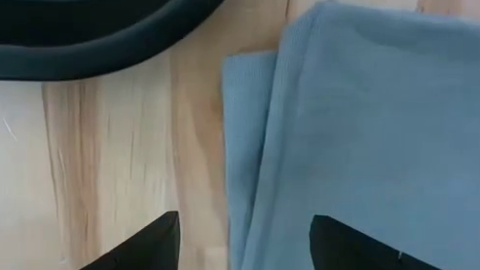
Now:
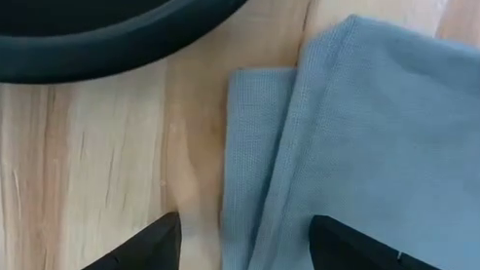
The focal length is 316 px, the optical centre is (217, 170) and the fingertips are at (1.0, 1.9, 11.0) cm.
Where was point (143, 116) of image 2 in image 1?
[155, 99]
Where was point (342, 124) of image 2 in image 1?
[322, 98]
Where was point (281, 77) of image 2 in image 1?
[267, 59]
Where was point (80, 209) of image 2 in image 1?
[110, 179]
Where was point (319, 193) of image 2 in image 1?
[308, 160]
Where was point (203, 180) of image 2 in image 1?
[208, 151]
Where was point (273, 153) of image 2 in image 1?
[263, 126]
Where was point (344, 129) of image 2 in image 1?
[324, 103]
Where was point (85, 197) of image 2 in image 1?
[113, 169]
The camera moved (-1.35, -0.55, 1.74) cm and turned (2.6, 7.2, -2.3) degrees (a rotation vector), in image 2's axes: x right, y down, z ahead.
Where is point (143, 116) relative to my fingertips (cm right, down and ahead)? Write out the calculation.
Same point in image 1: (155, 99)
Lens distortion: small
With the camera's turn undone = (155, 99) rotated by (-2.6, -7.2, 2.3) degrees = (116, 109)
Shift in x = 116 - 143 = -27 px
Pixels from centre = 116 - 217 = -101 px
Depth = (focal length × move right - pixels from centre × move ahead) / shift = (316 × (-1.35) - (-101) × 1.74) / (-27) = (-426.6 - (-175.74)) / (-27) = -250.86 / (-27) = 9.3 cm
Right of the camera = (x - centre x) × depth / focal length = (143 - 217) × 9.3 / 316 = -2.2 cm
Down from the camera = (y - centre y) × depth / focal length = (116 - 170) × 9.3 / 316 = -1.6 cm
Offset = (right, down, depth) - fingertips = (-2.2, -1.6, 9.3) - (1.0, 1.9, 11.0) = (-3.2, -3.5, -1.7) cm
Is that point where the fingertips would close? no
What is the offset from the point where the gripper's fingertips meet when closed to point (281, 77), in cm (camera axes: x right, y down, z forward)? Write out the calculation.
Same point in image 1: (267, 59)
Lens distortion: small
With the camera's turn undone = (267, 59) rotated by (-2.6, -7.2, 2.3) degrees = (230, 77)
Shift in x = 230 - 281 = -51 px
Pixels from centre = 230 - 217 = 13 px
Depth = (focal length × move right - pixels from centre × move ahead) / shift = (316 × (-1.35) - 13 × 1.74) / (-51) = (-426.6 - 22.62) / (-51) = -449.22 / (-51) = 8.8 cm
Right of the camera = (x - centre x) × depth / focal length = (281 - 217) × 8.8 / 316 = 1.8 cm
Down from the camera = (y - centre y) × depth / focal length = (77 - 170) × 8.8 / 316 = -2.6 cm
Offset = (right, down, depth) - fingertips = (1.8, -2.6, 8.8) - (1.0, 1.9, 11.0) = (0.8, -4.5, -2.2) cm
Is that point where the fingertips would close? no
